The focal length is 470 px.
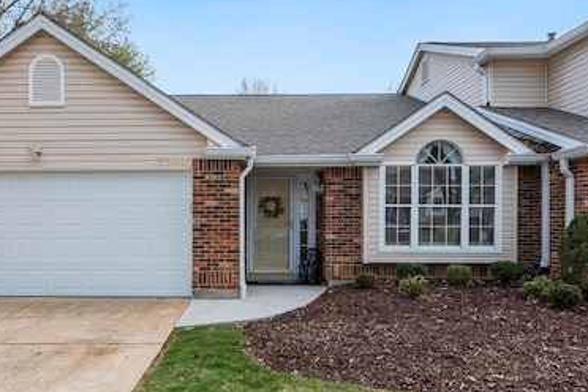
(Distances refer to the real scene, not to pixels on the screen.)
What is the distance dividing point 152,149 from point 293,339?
4.37 m

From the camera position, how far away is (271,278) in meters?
10.7

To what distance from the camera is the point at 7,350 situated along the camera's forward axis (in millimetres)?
5648

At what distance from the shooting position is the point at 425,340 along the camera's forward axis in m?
6.29

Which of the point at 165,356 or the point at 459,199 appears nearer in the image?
the point at 165,356

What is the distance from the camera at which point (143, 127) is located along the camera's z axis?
8.46m

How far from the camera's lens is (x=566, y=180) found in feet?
31.4

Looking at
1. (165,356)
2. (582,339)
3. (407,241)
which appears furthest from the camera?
(407,241)

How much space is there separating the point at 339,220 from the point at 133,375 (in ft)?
18.7

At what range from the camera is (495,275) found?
9.78m

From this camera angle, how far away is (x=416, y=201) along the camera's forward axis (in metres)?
9.93

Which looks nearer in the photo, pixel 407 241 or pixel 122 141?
pixel 122 141

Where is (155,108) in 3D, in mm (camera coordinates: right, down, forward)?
(-2564, -1615, 8462)

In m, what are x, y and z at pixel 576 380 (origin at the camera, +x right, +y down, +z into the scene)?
(2.80, 1.84, 5.13)

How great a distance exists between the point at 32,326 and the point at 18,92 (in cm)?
430

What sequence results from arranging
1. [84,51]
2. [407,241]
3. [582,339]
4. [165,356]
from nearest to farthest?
[165,356], [582,339], [84,51], [407,241]

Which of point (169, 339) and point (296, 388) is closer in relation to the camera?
point (296, 388)

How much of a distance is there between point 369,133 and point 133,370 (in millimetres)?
7599

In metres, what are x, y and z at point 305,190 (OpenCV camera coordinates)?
(0.22, -0.13, 10.87)

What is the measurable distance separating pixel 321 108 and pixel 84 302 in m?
8.06

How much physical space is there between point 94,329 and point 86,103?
4124 millimetres

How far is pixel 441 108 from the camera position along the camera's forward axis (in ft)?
32.1

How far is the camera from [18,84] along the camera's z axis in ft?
26.9
